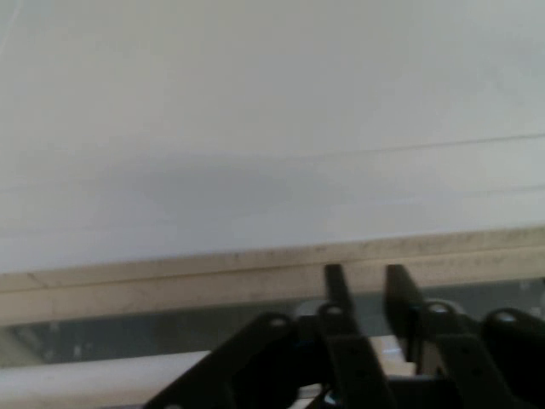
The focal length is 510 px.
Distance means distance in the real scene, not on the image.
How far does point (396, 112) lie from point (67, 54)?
222 millimetres

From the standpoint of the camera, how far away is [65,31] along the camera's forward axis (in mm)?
367

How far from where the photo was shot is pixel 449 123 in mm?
290

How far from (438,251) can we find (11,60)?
0.30 metres

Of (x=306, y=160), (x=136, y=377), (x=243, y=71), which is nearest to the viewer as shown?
(x=136, y=377)

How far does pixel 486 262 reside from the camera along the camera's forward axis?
26.7 cm

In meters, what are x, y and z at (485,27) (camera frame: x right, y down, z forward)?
(0.138, -0.115, 0.338)

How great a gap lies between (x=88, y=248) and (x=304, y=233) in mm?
108

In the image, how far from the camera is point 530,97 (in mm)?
297

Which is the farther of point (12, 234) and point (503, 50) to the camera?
point (503, 50)

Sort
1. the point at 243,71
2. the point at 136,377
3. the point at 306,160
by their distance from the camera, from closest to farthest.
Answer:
the point at 136,377 → the point at 306,160 → the point at 243,71

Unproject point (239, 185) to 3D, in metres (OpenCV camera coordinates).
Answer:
(-0.018, -0.010, 0.275)

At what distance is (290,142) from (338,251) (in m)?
0.07

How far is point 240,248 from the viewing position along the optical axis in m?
0.25

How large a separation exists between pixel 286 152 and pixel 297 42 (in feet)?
0.32

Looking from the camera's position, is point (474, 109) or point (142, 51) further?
point (142, 51)

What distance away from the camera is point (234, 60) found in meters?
0.34

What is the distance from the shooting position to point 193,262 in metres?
0.25

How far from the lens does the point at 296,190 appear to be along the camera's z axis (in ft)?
0.89

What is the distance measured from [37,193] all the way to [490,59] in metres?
0.28

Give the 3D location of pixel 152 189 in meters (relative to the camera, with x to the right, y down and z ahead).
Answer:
(-0.065, -0.008, 0.277)

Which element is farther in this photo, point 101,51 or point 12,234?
point 101,51

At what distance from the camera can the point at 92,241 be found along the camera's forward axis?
260 mm
